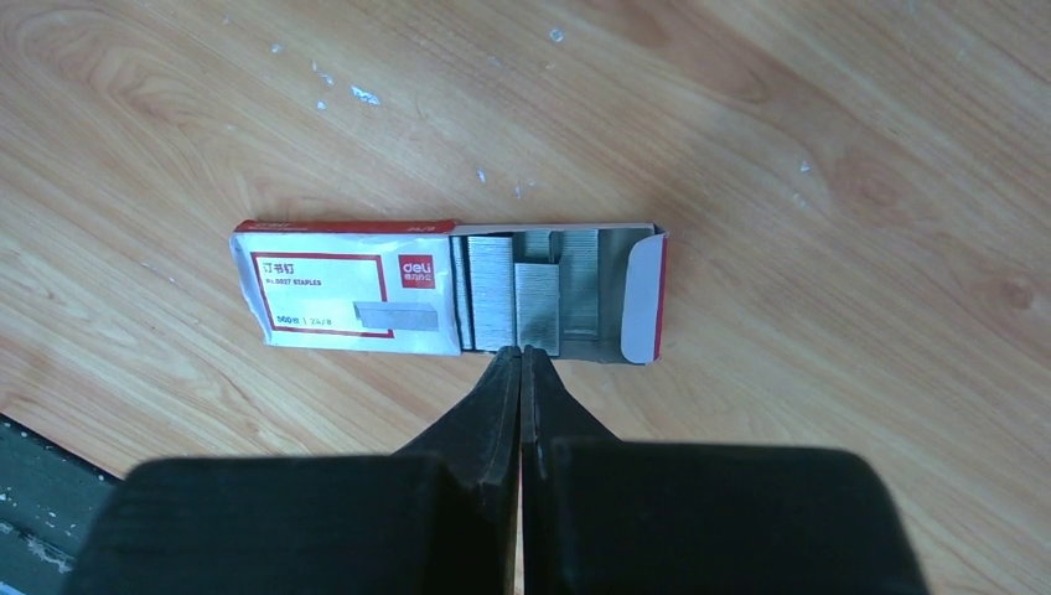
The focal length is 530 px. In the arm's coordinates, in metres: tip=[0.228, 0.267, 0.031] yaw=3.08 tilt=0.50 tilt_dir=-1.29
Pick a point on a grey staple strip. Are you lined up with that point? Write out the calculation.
Grey staple strip: pixel (534, 275)
Going straight down, the gripper lands at: (512, 329)
Offset right in the image ≈ 0.009 m
Offset up in the image ≈ 0.023 m
Image right, in the arm's axes = (cos(yaw), sin(yaw)) = (cos(3.08), sin(3.08)) = (-0.998, 0.062)
Image up, in the arm's axes = (-sin(yaw), cos(yaw)) = (-0.062, -0.998)
Move = offset right × image right + offset up × image up = 0.009 × (-0.998, 0.062) + 0.023 × (-0.062, -0.998) = (-0.010, -0.022) m
Target = tip + move = (0.228, 0.267) + (-0.010, -0.022) = (0.218, 0.245) m
Distance to move = √((-0.010)² + (-0.022)²) = 0.024 m
Lined up (within 0.02 m)? 0.024 ≥ 0.02, so no
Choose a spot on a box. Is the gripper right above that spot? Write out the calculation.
Box: pixel (362, 285)
Going straight down, the gripper lands at: (512, 329)
Offset right in the image ≈ -0.042 m
Offset up in the image ≈ 0.017 m
Image right, in the arm's axes = (cos(yaw), sin(yaw)) = (cos(3.08), sin(3.08)) = (-0.998, 0.062)
Image up, in the arm's axes = (-sin(yaw), cos(yaw)) = (-0.062, -0.998)
Move = offset right × image right + offset up × image up = -0.042 × (-0.998, 0.062) + 0.017 × (-0.062, -0.998) = (0.041, -0.020) m
Target = tip + move = (0.228, 0.267) + (0.041, -0.020) = (0.269, 0.247) m
Distance to move = √(0.041² + (-0.020)²) = 0.046 m
Lined up (within 0.02 m)? 0.046 ≥ 0.02, so no
